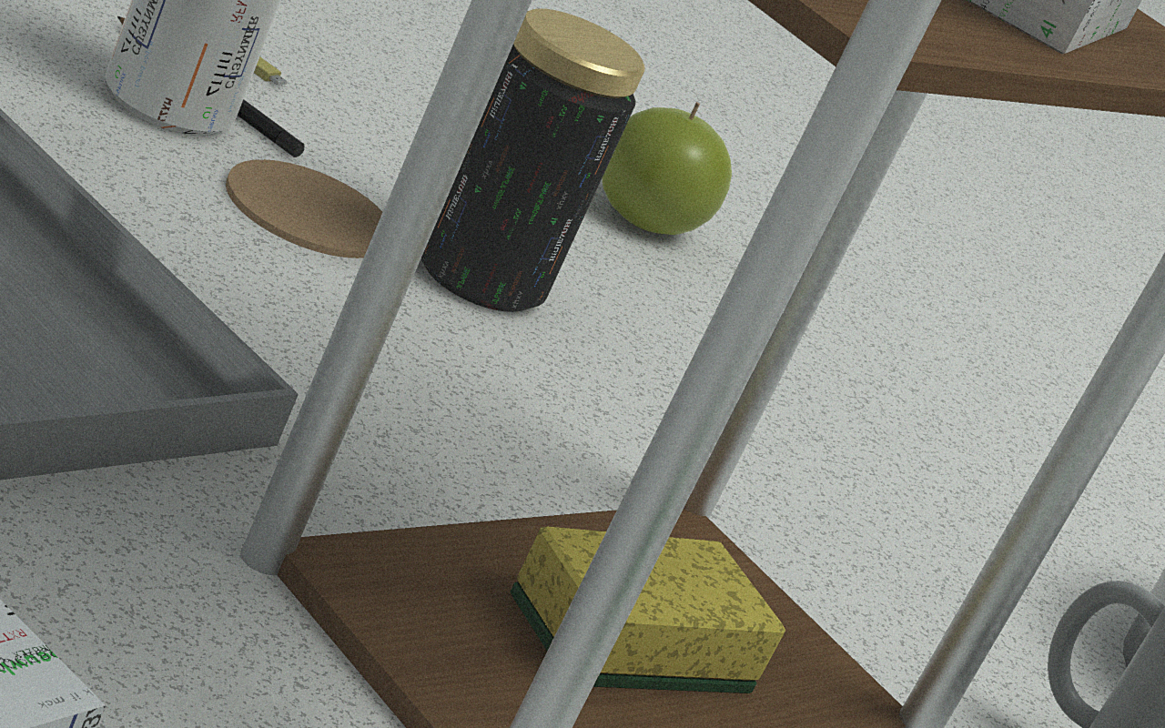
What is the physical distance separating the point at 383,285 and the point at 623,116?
0.336 m

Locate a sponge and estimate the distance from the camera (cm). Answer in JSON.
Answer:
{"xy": [671, 619], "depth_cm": 94.6}

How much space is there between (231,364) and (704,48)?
0.796 metres

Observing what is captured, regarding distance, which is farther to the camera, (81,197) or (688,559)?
(81,197)

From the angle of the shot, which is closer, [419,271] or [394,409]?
[394,409]

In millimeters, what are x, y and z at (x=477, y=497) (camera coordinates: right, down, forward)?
(-46, 58, 1061)

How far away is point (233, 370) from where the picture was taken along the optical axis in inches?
40.83

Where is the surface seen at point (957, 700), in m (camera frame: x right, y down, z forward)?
(0.155, 0.139, 1.013)

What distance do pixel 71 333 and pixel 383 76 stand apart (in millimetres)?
457

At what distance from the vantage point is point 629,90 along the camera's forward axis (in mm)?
1192

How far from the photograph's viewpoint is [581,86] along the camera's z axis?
1.175 meters

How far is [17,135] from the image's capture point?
112.3 centimetres

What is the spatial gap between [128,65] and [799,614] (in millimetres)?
456

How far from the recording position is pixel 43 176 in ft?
3.652

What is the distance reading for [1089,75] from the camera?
822mm

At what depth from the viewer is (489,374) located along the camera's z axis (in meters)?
1.168

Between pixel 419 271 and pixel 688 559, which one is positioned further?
pixel 419 271

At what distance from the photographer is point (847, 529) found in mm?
1182
